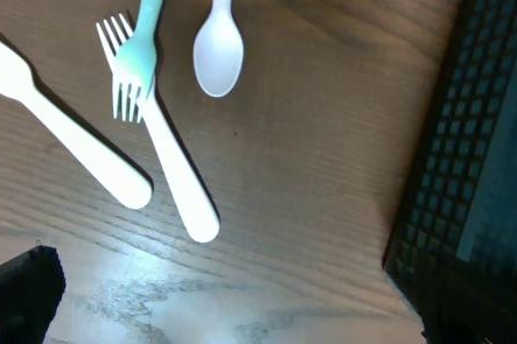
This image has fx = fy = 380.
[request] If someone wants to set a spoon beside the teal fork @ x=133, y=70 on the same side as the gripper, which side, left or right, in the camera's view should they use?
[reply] Right
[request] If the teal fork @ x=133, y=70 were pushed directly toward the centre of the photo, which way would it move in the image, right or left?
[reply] Right
